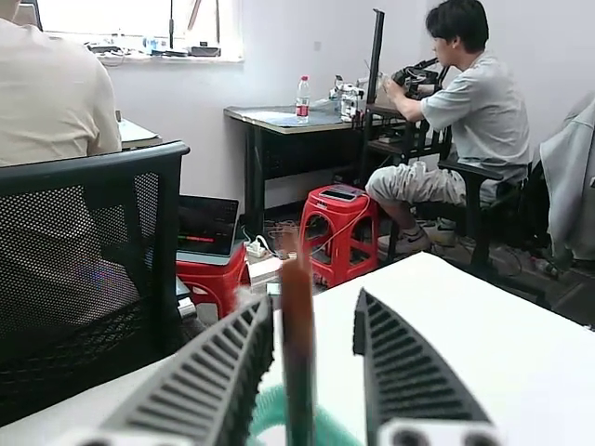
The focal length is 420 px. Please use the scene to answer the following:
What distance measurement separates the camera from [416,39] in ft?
9.341

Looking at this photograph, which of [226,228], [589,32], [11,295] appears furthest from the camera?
[589,32]

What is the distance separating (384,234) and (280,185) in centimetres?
74.3

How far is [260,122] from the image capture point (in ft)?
7.260

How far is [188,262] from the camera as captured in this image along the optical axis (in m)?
1.386

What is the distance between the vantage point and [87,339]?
25.79 inches

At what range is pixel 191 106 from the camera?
229.3 cm

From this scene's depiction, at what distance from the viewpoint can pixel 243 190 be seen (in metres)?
2.629

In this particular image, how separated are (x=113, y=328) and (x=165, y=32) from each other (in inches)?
77.51

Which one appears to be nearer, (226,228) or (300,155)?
(226,228)

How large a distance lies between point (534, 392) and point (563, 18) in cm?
240.1

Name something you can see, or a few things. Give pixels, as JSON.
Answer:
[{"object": "pen", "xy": [297, 357]}]

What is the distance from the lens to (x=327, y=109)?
2610 millimetres

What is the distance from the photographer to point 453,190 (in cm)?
187.0

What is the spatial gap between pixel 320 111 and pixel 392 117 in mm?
575

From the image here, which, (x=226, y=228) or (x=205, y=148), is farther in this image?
(x=205, y=148)

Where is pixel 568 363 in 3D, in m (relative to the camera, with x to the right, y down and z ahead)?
(0.315, 0.165, 0.491)

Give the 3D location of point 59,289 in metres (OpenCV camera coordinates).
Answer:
(-0.332, 0.093, 0.585)
